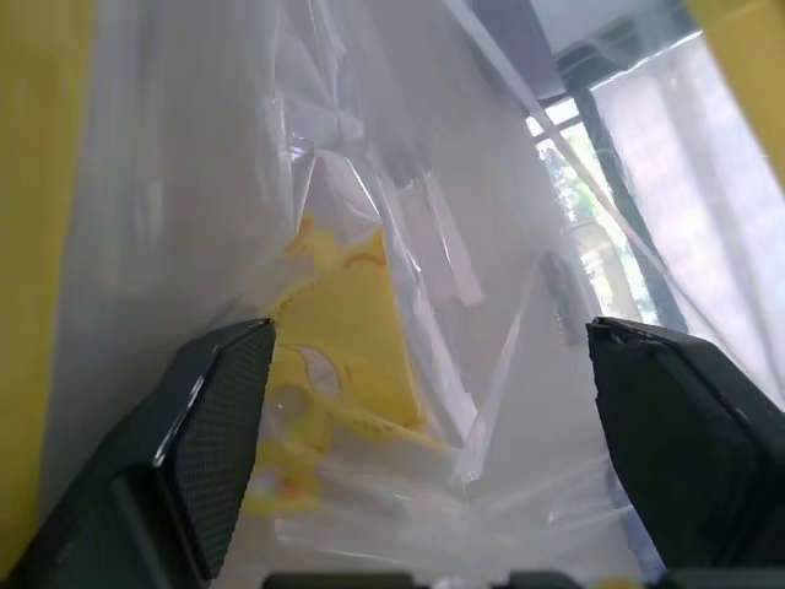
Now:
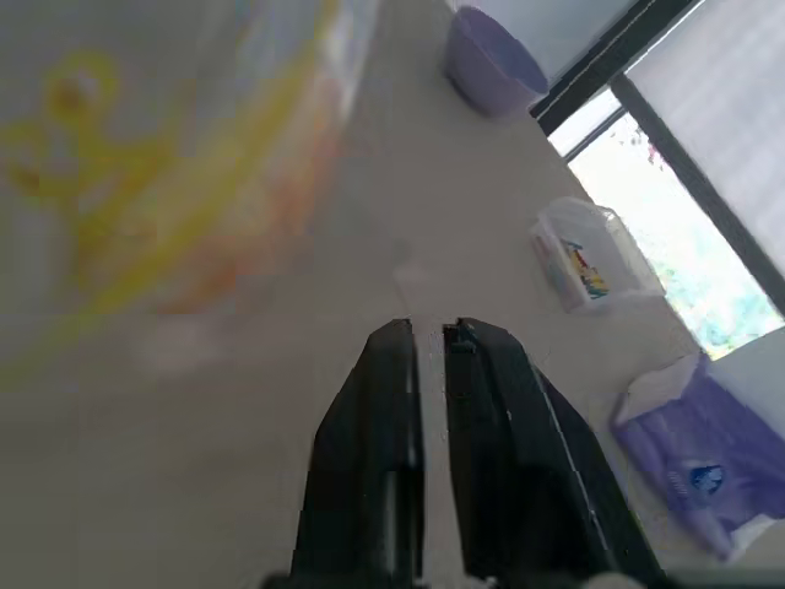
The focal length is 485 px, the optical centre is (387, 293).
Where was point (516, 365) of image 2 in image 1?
on the gripper
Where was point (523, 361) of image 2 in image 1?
on the gripper
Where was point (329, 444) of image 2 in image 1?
on the gripper
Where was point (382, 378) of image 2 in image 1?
on the gripper
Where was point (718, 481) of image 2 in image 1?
hidden
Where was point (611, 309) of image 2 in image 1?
hidden
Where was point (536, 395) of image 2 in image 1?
on the gripper
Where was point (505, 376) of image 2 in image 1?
on the gripper
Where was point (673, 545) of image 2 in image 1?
out of view
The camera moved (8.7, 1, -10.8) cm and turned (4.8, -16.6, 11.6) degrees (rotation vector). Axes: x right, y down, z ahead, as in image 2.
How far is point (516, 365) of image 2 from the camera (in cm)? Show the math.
Match in image 1: it moves with the camera, so can't triangulate
Depth ≈ 7.5 cm
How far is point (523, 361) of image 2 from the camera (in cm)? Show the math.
Match in image 1: it moves with the camera, so can't triangulate
Depth ≈ 7.6 cm
